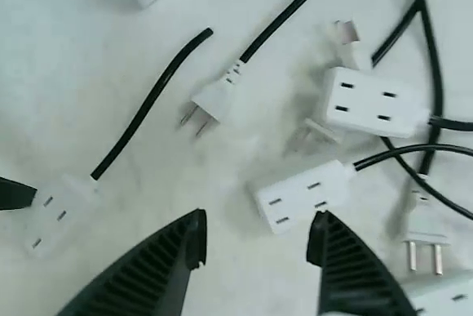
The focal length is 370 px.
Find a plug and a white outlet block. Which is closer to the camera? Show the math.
Plug: pixel (214, 98), depth ≈ 22.8 cm
White outlet block: pixel (364, 102), depth ≈ 18.9 cm
Compare the depths: 18.9 < 22.8
Answer: white outlet block
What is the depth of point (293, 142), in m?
0.221
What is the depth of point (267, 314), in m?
0.211
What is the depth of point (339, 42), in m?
0.208
